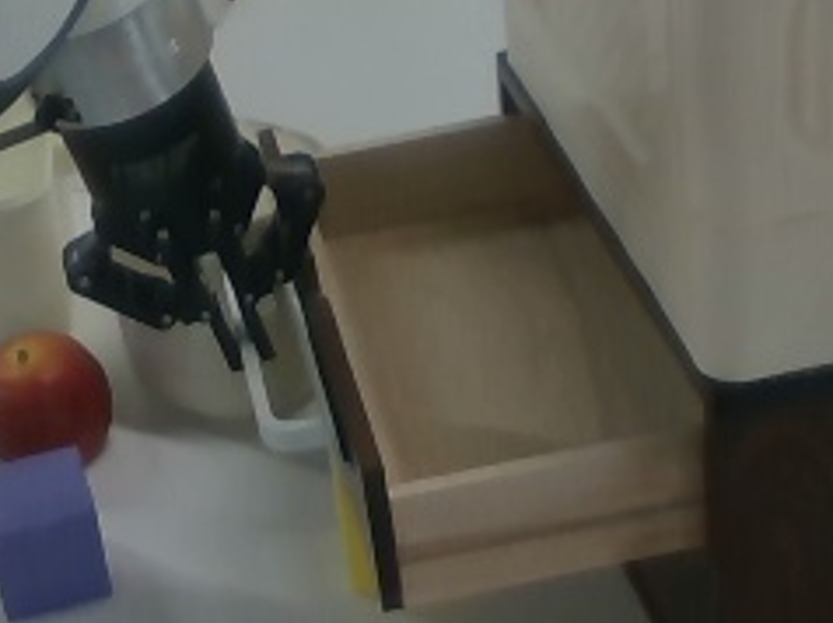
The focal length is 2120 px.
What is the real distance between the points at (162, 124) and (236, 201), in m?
0.077
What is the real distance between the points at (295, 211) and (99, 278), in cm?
9.6
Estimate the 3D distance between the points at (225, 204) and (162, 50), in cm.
10.7
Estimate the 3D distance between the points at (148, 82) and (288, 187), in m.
0.119
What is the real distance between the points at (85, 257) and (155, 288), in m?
0.048
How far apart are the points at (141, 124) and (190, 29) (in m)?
0.047
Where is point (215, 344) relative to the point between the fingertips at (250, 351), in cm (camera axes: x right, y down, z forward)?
-1.7, -0.3, -1.7
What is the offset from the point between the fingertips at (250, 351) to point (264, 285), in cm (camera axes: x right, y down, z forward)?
0.7, -3.2, -3.4
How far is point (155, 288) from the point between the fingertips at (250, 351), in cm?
6.2
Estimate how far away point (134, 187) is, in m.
0.931
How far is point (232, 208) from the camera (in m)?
0.979
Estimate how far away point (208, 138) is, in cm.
93.2
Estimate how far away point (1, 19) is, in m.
0.792
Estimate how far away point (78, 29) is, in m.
0.870
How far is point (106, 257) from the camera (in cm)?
99.0
